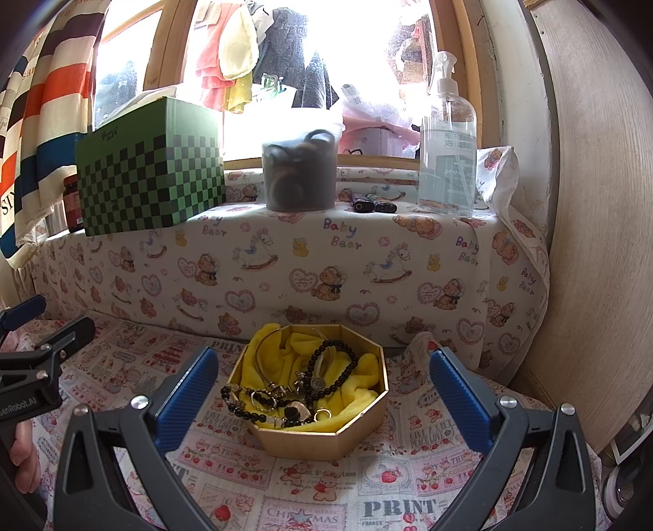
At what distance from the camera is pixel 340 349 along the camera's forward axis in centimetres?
21.9

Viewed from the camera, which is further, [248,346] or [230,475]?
[248,346]

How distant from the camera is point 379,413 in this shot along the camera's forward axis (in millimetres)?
156

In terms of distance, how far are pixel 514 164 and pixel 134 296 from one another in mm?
519

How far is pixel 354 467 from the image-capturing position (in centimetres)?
13.3

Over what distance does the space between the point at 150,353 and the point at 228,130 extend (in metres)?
0.64

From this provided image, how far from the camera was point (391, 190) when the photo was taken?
1.025 feet

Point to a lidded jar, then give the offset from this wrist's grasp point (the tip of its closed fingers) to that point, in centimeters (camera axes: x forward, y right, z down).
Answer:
[300,172], offset (9.8, -2.5, -13.7)

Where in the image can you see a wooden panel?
(592, 245)

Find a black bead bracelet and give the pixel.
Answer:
(345,366)

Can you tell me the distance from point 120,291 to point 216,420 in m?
0.25

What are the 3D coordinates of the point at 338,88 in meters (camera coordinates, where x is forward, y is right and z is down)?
(0.346, 0.025, -0.327)

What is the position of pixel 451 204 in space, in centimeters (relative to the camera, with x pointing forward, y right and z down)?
(25.0, 14.4, -8.2)

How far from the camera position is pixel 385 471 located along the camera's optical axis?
12.6 cm

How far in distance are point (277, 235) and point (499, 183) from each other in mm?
245

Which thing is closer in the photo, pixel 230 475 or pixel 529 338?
pixel 230 475

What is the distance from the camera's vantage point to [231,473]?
0.411ft

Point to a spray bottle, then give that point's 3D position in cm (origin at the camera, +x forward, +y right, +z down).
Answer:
(447, 143), at (22.3, 13.5, -14.6)

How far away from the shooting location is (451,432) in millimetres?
144

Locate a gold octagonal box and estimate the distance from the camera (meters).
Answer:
(327, 439), 0.128 meters

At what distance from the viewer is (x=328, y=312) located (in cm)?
26.1
